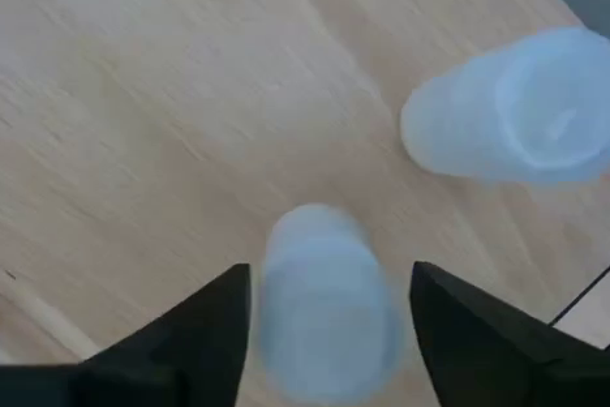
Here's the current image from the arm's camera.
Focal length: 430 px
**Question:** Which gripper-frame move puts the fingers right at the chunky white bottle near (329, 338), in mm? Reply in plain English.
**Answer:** 3 millimeters left, 0 millimeters down and 23 millimeters back in the gripper frame.

